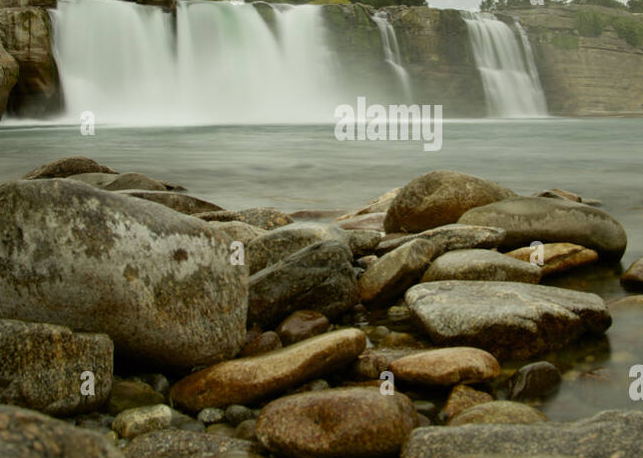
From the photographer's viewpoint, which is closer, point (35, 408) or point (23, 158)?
point (35, 408)

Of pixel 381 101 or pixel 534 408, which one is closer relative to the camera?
pixel 534 408

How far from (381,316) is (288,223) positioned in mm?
3241

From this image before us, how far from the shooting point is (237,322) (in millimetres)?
4753

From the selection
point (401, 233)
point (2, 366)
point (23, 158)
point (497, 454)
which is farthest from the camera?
point (23, 158)

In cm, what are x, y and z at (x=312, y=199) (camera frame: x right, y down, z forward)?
(-15, -56, 1339)

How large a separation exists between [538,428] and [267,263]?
3443 mm

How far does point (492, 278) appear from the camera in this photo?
6206 mm

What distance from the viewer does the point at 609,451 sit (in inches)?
129

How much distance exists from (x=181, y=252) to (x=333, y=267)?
5.71 ft

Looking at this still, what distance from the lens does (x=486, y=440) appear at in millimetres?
3433

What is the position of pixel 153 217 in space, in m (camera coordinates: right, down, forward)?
(-0.98, -0.08, 4.34)

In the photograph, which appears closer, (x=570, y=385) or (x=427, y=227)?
(x=570, y=385)

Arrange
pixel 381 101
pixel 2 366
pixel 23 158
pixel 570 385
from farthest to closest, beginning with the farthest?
1. pixel 381 101
2. pixel 23 158
3. pixel 570 385
4. pixel 2 366

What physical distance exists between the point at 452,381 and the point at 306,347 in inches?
36.8

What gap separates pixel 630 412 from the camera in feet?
11.8

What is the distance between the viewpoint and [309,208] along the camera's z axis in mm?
12099

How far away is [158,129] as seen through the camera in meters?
36.6

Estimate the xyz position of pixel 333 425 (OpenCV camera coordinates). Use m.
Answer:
(0.07, 0.98, 3.70)

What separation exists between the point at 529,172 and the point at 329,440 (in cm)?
1550

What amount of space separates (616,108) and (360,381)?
70.9m

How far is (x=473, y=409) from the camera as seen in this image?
398 cm

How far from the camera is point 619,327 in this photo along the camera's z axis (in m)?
5.59
